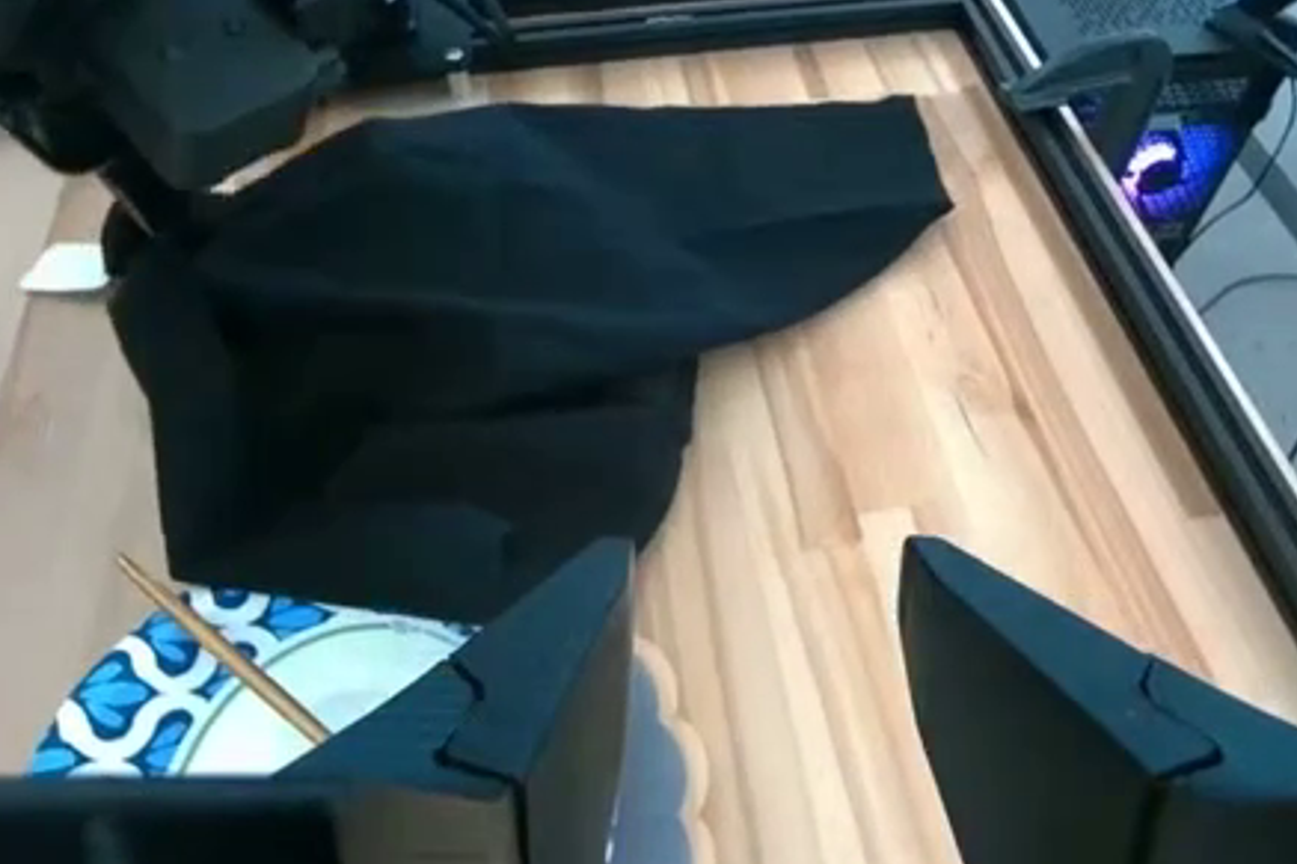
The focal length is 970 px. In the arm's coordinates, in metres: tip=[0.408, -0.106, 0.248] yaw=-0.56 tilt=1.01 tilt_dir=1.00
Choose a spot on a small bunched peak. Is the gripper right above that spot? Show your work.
Small bunched peak: pixel (146, 250)
Spot straight below the gripper: below the image
Offset right in the image ≈ -0.209 m
Offset up in the image ≈ 0.213 m
Image right, in the arm's axes = (cos(yaw), sin(yaw)) = (cos(-0.56), sin(-0.56)) = (0.847, -0.531)
Image up, in the arm's axes = (-sin(yaw), cos(yaw)) = (0.531, 0.847)
Move = offset right × image right + offset up × image up = -0.209 × (0.847, -0.531) + 0.213 × (0.531, 0.847) = (-0.064, 0.291) m
New position = tip + move = (0.408, -0.106) + (-0.064, 0.291) = (0.344, 0.185) m
Distance to move = √((-0.064)² + 0.291²) = 0.298 m
Lined up (within 0.02 m)? 0.298 ≥ 0.02, so no
